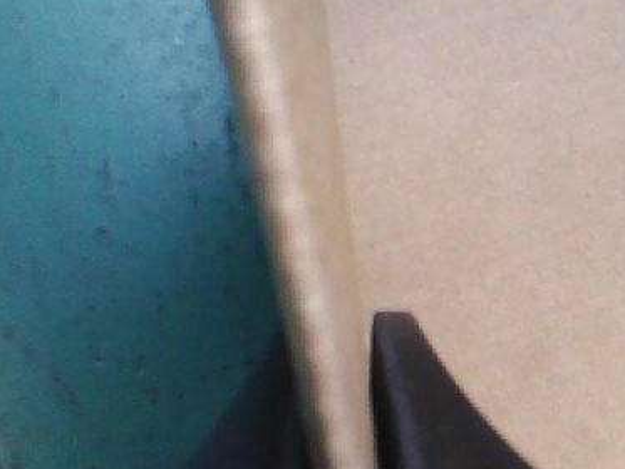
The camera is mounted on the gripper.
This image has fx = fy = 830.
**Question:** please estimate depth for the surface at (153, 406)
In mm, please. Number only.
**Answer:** 204

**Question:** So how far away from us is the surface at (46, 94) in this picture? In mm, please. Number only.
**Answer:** 195

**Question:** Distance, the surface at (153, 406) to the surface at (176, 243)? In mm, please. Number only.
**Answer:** 39

